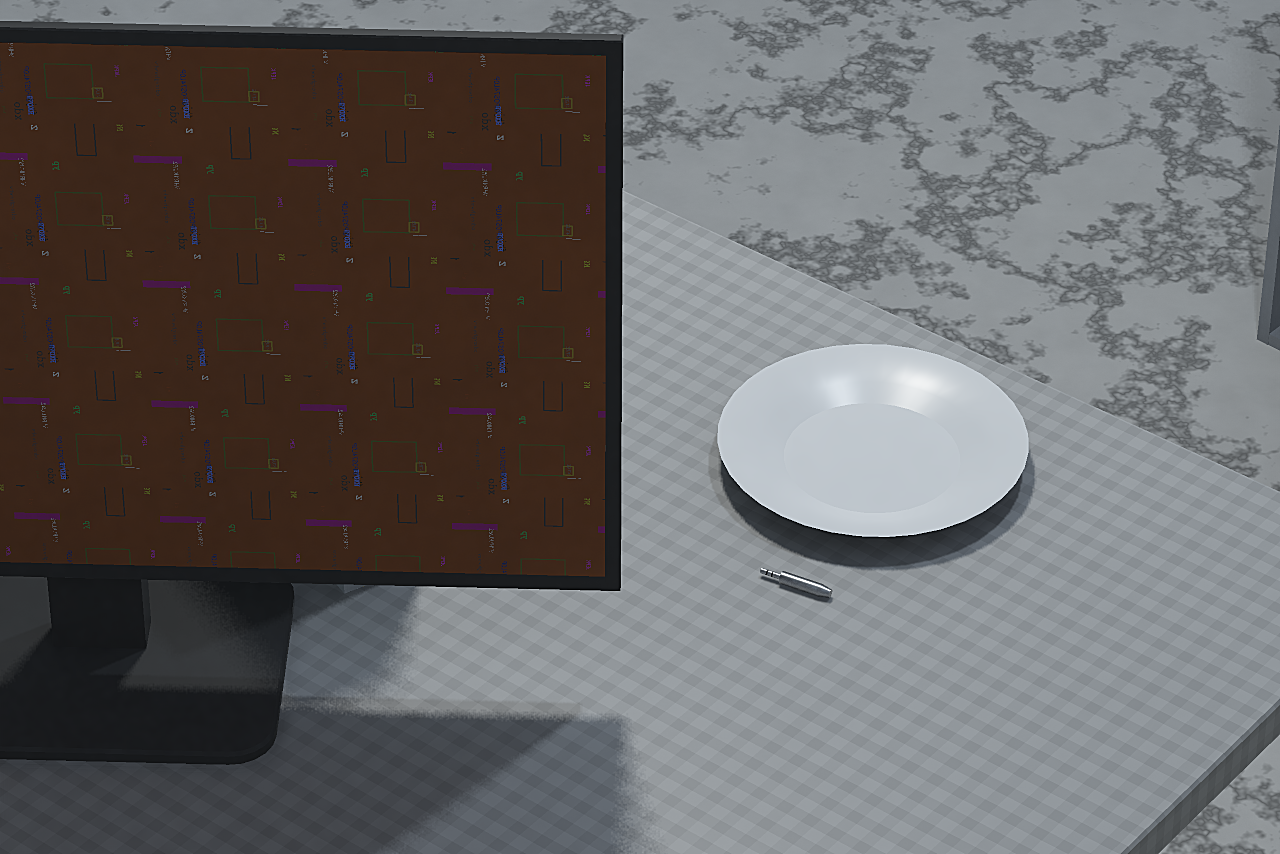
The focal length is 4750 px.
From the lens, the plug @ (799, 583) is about 9 ft away.
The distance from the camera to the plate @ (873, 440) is 10 ft.
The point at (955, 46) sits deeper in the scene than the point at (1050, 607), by 7 ft.
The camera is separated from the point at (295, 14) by 16 ft.
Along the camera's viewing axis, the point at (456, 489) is 9 ft out.
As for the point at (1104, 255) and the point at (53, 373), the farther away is the point at (1104, 255).
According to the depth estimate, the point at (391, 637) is 9 ft from the camera.
